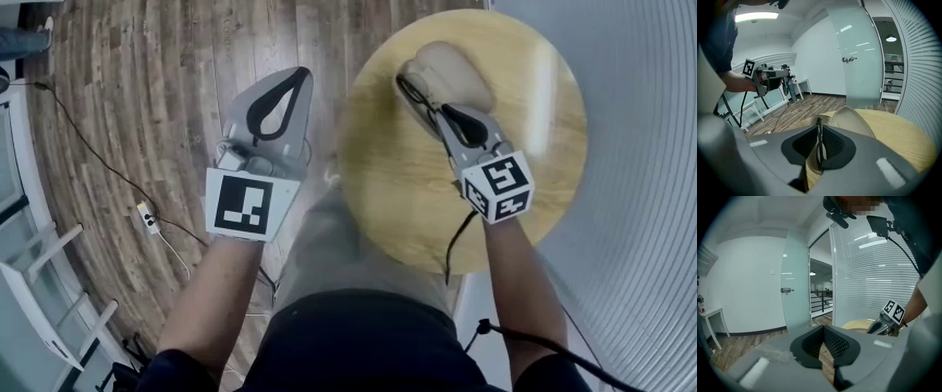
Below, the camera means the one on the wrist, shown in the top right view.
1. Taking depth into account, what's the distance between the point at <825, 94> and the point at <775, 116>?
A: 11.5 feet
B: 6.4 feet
B: 6.4 feet
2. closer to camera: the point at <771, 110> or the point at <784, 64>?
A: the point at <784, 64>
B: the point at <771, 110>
A: the point at <784, 64>
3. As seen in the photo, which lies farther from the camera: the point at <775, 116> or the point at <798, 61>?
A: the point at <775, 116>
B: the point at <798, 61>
B: the point at <798, 61>
